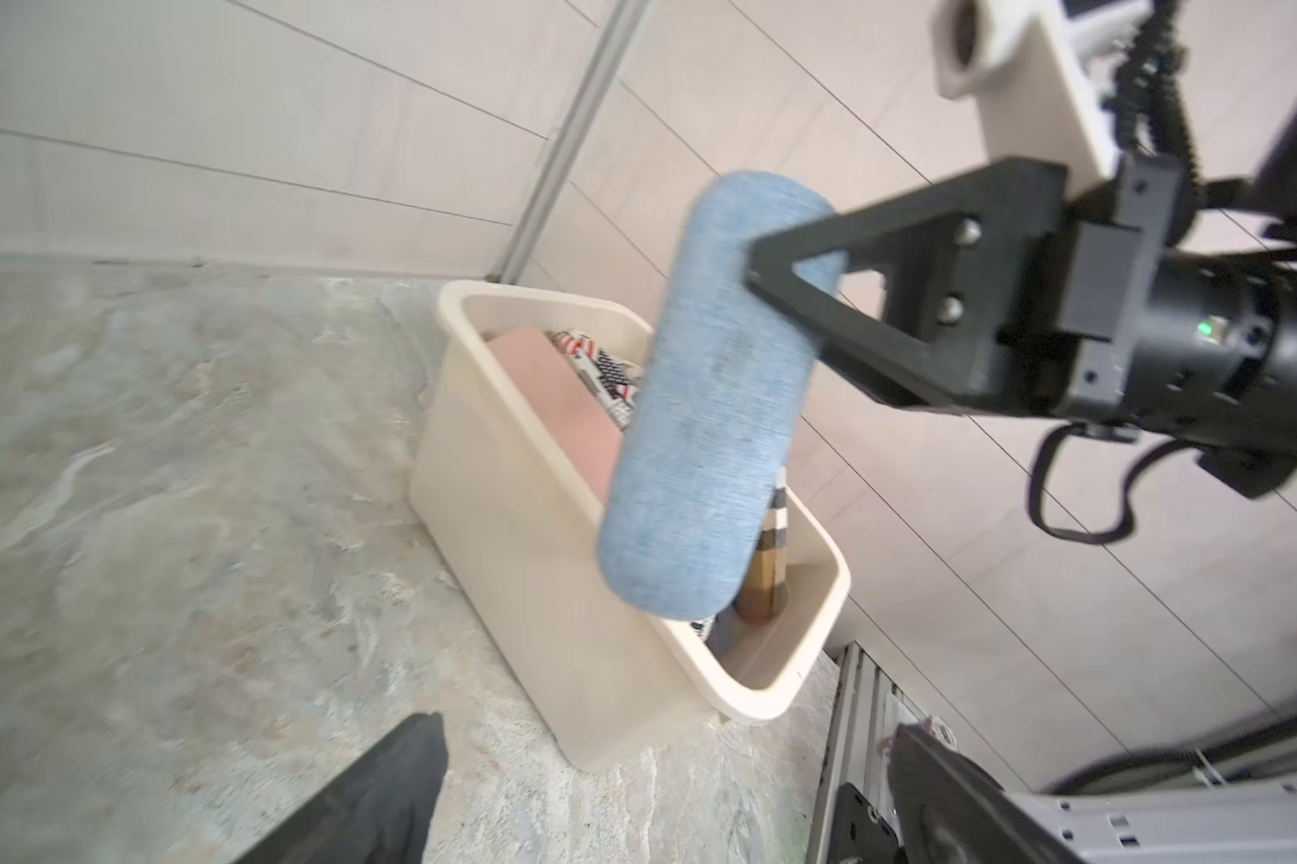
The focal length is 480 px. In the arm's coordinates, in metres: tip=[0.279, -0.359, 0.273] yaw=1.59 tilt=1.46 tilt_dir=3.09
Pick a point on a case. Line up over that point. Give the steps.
Case: at (711, 389)
Going straight down, the gripper lands: below the picture
Gap right in the picture ≈ -0.001 m
Gap up in the picture ≈ 0.096 m
Picture right, in the arm's axes = (cos(yaw), sin(yaw)) = (cos(1.59), sin(1.59)) = (-0.019, 1.000)
Picture up, in the arm's axes = (-sin(yaw), cos(yaw)) = (-1.000, -0.019)
Move = gap right × picture right + gap up × picture up = -0.001 × (-0.019, 1.000) + 0.096 × (-1.000, -0.019) = (-0.096, -0.003) m
Goal = tip + move = (0.279, -0.359) + (-0.096, -0.003) = (0.183, -0.362) m
Length of the move = √((-0.096)² + (-0.003)²) = 0.096 m
Lined up before moving (within 0.02 m)? 0.096 ≥ 0.02, so no
